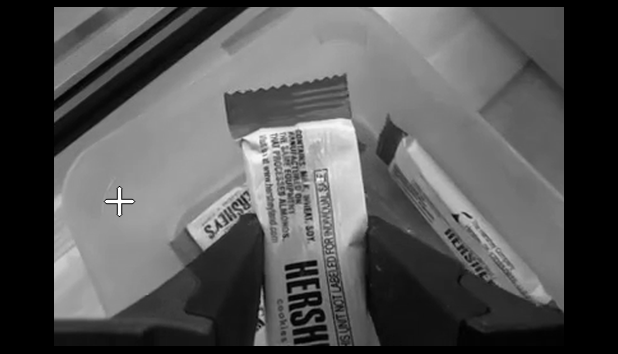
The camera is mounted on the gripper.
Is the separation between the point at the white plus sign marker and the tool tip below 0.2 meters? yes
